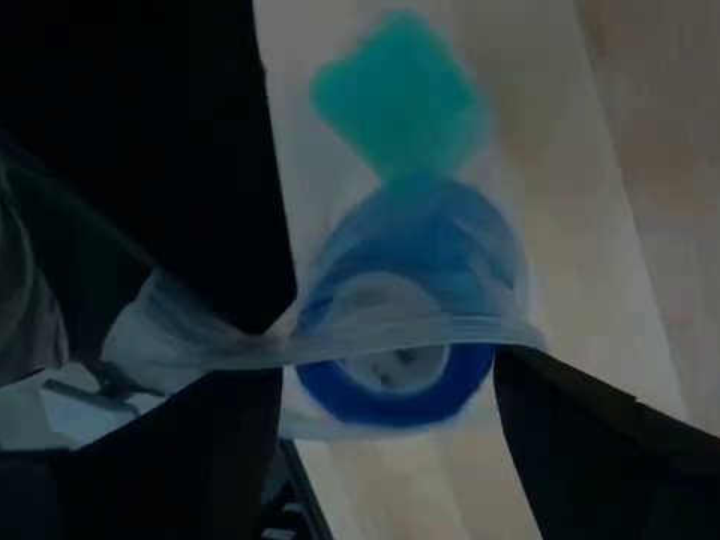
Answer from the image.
Which is more close to camera, pixel 560,372 or pixel 299,155?
pixel 560,372
So how far away from us is pixel 452,405 in this picture?
3.8 inches
Measure pixel 560,372 to pixel 299,155, straight line.
8.6 inches
Camera distance of pixel 525,383?
3.5 inches
How much distance lies between pixel 452,405 and pixel 525,383, point to point?
0.6 inches
Going by depth from the camera, is pixel 662,287 the nearer one relative to pixel 258,138? (yes/no)
no
camera to pixel 552,452 distance pls
3.1 inches
